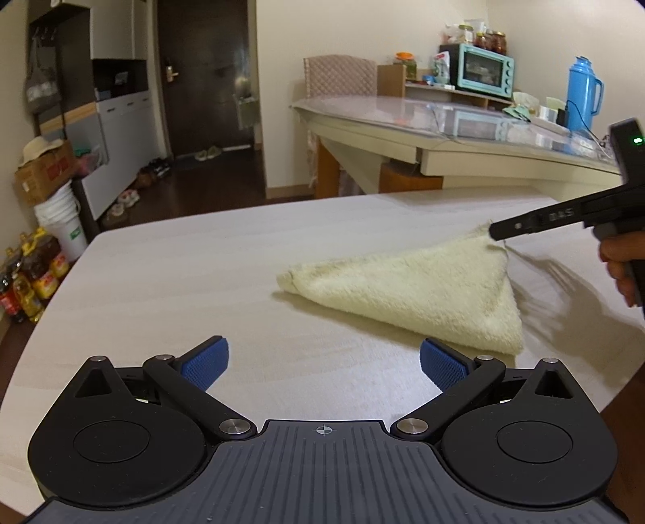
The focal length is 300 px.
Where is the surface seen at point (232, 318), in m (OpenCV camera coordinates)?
(-0.073, 0.041, 0.233)

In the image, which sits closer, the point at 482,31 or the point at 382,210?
the point at 382,210

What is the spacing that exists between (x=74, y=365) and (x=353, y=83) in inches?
70.99

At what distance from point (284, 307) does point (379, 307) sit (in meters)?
0.077

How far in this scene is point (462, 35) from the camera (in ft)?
4.219

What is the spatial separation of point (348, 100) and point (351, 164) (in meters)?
0.299

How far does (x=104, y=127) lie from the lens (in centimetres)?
161.5

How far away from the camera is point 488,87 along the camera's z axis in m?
1.451

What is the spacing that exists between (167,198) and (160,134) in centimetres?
121.8

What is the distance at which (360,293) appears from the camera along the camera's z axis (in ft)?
0.736

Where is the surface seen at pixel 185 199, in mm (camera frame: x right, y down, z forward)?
(-1039, -510, 2069)

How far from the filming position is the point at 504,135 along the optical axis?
49.1 cm

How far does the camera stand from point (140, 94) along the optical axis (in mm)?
2180

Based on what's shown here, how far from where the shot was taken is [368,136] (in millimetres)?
459

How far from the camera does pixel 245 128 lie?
9.592 ft

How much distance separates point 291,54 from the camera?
1.446 metres

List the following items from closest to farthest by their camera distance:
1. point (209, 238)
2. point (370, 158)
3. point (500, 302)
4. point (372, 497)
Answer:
1. point (372, 497)
2. point (500, 302)
3. point (209, 238)
4. point (370, 158)

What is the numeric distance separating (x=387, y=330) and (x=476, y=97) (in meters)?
1.914

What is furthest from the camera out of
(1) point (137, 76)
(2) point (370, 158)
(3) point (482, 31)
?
(1) point (137, 76)

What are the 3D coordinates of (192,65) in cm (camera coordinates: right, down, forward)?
(-139.9, -216.3, 248.5)

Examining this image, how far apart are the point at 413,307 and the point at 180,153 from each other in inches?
138.04

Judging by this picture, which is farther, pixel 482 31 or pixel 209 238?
pixel 482 31
